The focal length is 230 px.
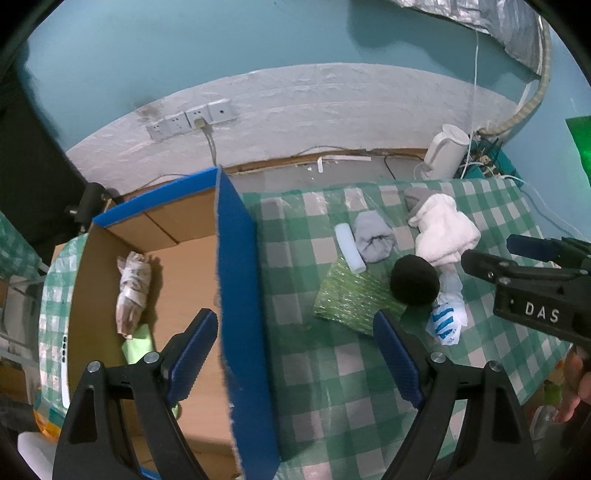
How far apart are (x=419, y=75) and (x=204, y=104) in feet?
2.443

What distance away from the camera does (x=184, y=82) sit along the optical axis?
1.668 feet

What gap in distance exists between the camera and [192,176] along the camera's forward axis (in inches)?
8.08

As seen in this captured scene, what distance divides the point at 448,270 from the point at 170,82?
2.822ft

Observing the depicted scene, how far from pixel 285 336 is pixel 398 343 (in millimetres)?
171

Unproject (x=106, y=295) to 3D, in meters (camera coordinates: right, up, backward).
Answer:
(-0.261, -0.066, -0.231)

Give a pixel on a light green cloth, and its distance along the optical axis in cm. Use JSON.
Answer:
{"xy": [140, 342], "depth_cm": 23.4}

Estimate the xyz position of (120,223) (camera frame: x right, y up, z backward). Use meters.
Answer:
(-0.239, 0.035, -0.244)

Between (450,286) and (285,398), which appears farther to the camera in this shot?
(450,286)

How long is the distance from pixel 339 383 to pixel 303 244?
0.176 m

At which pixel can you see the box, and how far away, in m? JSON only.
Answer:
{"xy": [236, 281], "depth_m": 0.178}

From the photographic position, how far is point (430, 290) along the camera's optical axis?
221mm

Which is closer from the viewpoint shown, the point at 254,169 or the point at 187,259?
the point at 187,259

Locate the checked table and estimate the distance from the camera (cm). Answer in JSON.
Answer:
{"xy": [332, 373], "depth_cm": 21.8}

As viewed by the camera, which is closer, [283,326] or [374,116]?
[283,326]

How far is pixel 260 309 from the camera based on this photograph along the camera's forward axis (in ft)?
0.787

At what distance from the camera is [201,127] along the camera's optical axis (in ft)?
2.196

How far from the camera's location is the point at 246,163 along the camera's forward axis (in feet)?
2.826

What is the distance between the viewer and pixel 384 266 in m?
0.279

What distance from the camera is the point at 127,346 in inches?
9.03
